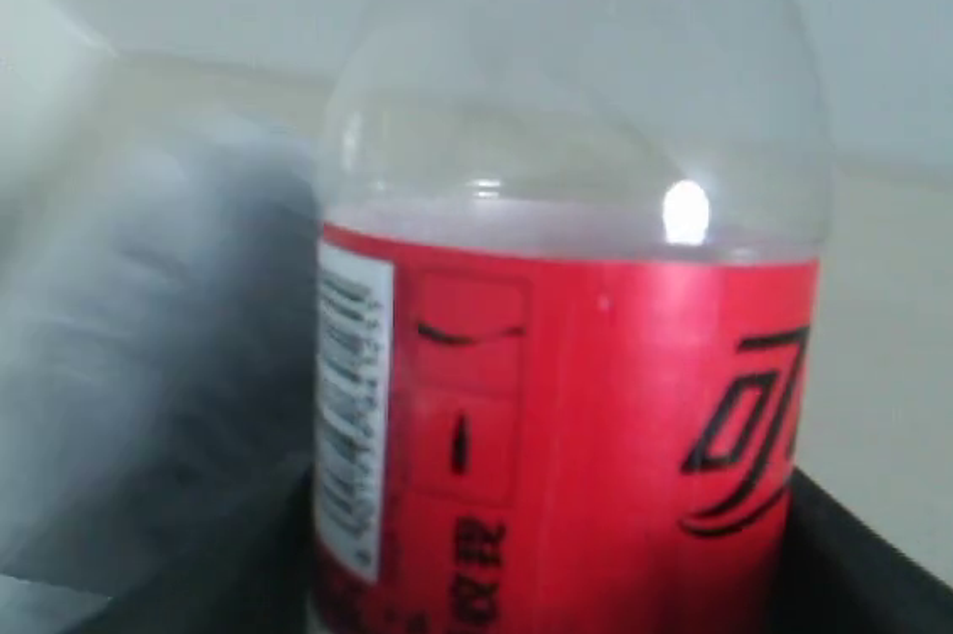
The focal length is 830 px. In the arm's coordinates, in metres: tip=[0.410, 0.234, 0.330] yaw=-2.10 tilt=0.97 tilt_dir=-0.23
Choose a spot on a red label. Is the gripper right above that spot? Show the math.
Red label: pixel (557, 478)
Going straight down, the gripper lands at: (533, 513)
Gap right in the image ≈ 0.017 m
Gap up in the image ≈ -0.009 m (measured parallel to the ground, though from here the point appears above the landing spot)
Image right, in the arm's axes = (cos(yaw), sin(yaw)) = (cos(-2.10), sin(-2.10)) = (-0.505, -0.863)
Image up, in the arm's axes = (-sin(yaw), cos(yaw)) = (0.863, -0.505)
Move = gap right × image right + gap up × image up = 0.017 × (-0.505, -0.863) + (-0.009) × (0.863, -0.505) = (-0.016, -0.010) m
Target = tip + move = (0.410, 0.234) + (-0.016, -0.010) = (0.394, 0.224) m
Length of the move = √((-0.016)² + (-0.010)²) = 0.019 m
Lined up (within 0.02 m)? 0.019 < 0.02, so yes
